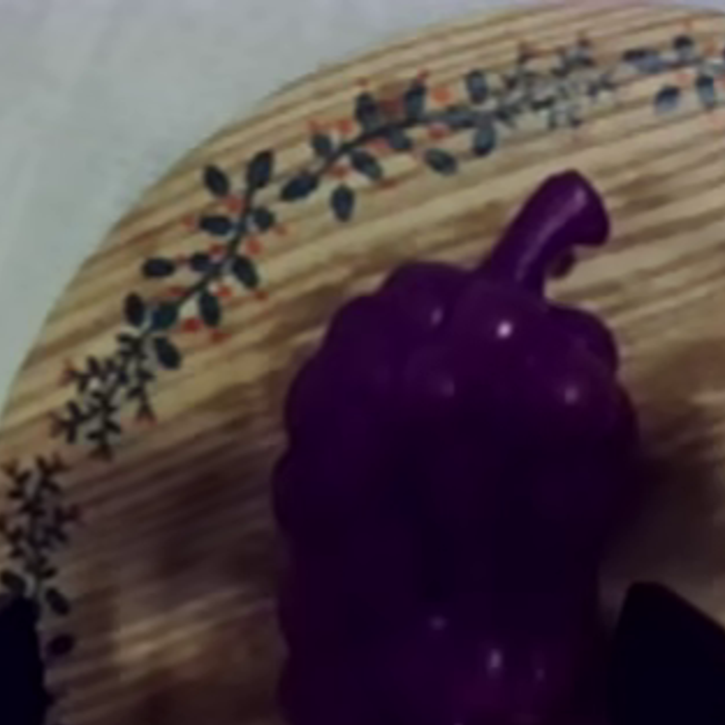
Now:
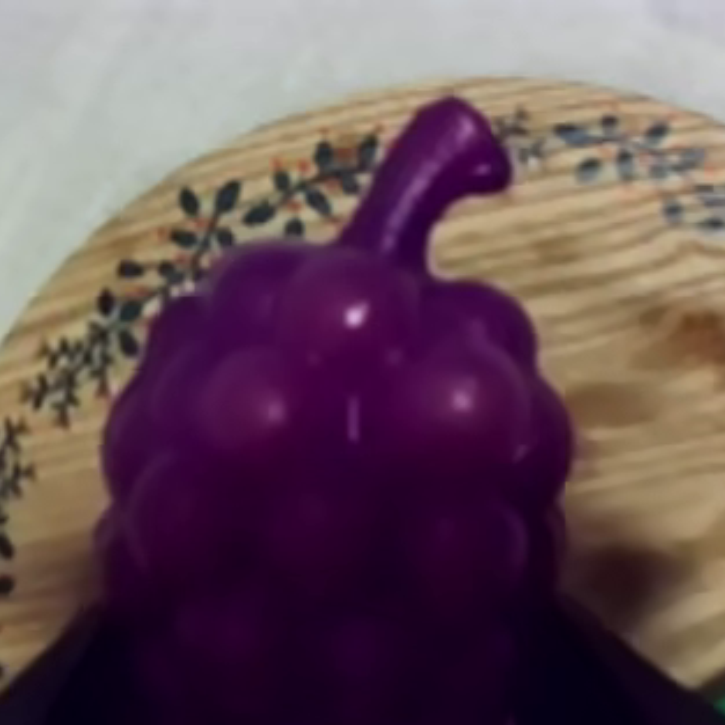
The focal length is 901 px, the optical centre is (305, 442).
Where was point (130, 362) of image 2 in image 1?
[173, 376]
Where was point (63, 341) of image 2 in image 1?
[92, 361]
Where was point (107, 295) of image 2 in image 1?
[135, 300]
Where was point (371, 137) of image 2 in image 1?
[418, 84]
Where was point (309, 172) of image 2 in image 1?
[351, 132]
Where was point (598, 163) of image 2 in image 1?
[677, 91]
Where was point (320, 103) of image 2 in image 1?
[353, 51]
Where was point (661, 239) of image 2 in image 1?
out of view
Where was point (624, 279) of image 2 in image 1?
[720, 220]
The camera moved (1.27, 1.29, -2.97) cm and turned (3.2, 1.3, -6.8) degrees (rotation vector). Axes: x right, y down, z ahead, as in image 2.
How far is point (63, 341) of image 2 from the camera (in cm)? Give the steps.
In image 1: (92, 361)
Lens distortion: too large to triangulate
Depth by eye: about 23.8 cm
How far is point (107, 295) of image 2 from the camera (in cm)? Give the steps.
In image 1: (135, 300)
Lens distortion: small
Without the rotation = (135, 300) rotated by (-3.2, -1.3, 6.8) degrees = (130, 330)
Shift in y = 330 - 295 = 35 px
Pixels from centre = 330 - 442 = -112 px
Depth = (focal length * move down - pixels from centre * move ahead) / shift = (901 * 1.29 - (-112) * (-2.97)) / 35 = (1162.29 - 332.64) / 35 = 829.65 / 35 = 23.7 cm
